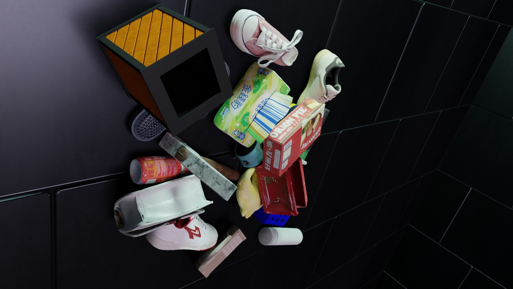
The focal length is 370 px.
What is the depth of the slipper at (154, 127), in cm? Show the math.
Opposite edges: (130, 130), (230, 74)
Actual size across the view ≈ 24.7 cm
Size in pixels = sqrt((230 - 130)^2 + (130 - 74)^2) = 115 px
Distance from the camera = focal length * actual size / size in pixels = 370 * 24.7 / 115 = 79.5 cm
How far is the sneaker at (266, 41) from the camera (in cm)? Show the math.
Opposite edges: (230, 28), (297, 55)
Actual size across the view ≈ 17.4 cm
Size in pixels = sqrt((297 - 230)^2 + (55 - 28)^2) = 72 px
Distance from the camera = focal length * actual size / size in pixels = 370 * 17.4 / 72 = 89.4 cm
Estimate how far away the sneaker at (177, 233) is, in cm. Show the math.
Opposite edges: (146, 234), (217, 236)
Actual size across the view ≈ 19.7 cm
Size in pixels = sqrt((217 - 146)^2 + (236 - 234)^2) = 71 px
Distance from the camera = focal length * actual size / size in pixels = 370 * 19.7 / 71 = 102.7 cm
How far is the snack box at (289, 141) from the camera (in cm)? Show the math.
Opposite edges: (324, 103), (263, 168)
Actual size across the view ≈ 24.6 cm
Size in pixels = sqrt((324 - 263)^2 + (168 - 103)^2) = 89 px
Distance from the camera = focal length * actual size / size in pixels = 370 * 24.6 / 89 = 102.3 cm
